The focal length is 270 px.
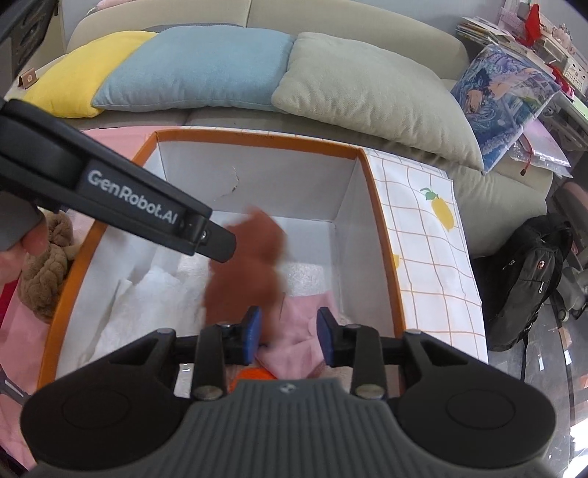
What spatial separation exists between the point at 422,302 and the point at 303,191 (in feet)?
0.624

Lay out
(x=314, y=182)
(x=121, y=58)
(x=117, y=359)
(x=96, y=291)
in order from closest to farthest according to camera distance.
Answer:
(x=117, y=359) → (x=96, y=291) → (x=314, y=182) → (x=121, y=58)

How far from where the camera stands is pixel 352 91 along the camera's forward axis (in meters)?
0.431

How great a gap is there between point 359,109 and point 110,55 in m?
0.662

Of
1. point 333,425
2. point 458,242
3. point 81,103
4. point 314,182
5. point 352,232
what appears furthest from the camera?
point 81,103

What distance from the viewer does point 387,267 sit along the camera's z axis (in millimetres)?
183

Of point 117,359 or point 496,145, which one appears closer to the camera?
point 117,359

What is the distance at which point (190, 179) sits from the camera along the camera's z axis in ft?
0.956

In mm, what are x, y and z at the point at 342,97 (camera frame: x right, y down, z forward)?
(93, -266, 432)

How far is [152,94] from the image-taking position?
0.444 metres

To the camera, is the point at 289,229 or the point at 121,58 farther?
the point at 121,58

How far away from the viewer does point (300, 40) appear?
1.811ft

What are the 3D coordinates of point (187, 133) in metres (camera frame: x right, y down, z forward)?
(-0.102, -0.114, 0.245)

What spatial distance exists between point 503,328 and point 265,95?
0.846m

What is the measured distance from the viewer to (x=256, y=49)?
0.495 m

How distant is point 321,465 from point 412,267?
1.071ft

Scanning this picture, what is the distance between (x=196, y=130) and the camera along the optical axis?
0.799ft

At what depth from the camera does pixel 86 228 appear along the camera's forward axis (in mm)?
298

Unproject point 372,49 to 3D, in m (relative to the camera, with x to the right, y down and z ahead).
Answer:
(0.220, -0.532, 0.575)

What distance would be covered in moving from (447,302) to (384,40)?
1.082 m

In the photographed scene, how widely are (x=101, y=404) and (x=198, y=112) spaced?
59.0cm

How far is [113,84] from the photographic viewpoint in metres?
0.428

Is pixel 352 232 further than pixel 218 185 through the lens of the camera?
No
